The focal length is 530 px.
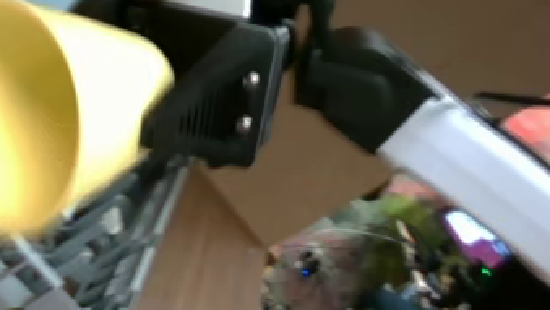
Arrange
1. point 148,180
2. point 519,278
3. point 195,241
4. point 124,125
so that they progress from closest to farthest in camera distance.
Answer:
point 124,125 < point 519,278 < point 148,180 < point 195,241

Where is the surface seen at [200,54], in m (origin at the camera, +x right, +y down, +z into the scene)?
(-0.035, -0.047, 0.243)

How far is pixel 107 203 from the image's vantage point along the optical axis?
22.68 inches

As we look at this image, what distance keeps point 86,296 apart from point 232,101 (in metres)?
0.353

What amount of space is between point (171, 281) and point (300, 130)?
0.372 m

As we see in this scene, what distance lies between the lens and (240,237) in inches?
38.88

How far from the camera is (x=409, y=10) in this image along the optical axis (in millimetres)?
866

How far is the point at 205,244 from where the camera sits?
85.5 cm

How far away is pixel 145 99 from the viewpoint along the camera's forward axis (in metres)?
0.183

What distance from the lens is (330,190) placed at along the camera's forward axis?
39.38 inches

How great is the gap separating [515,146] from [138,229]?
0.385 metres

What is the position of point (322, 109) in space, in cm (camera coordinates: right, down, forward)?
(2.7, -2.7, 32.6)

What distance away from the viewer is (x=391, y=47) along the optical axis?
0.338m

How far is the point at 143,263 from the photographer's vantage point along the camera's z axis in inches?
20.03

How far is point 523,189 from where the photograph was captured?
1.178 feet

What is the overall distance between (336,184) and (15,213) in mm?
857

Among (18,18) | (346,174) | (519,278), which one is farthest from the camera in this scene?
(346,174)

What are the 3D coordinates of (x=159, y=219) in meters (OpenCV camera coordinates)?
(-0.129, 0.072, 0.576)

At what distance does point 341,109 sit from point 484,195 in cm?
11.4

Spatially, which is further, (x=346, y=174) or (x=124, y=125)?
(x=346, y=174)

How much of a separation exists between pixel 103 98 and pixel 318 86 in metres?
0.182

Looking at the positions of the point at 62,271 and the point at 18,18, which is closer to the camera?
the point at 18,18

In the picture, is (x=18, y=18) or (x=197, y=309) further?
(x=197, y=309)
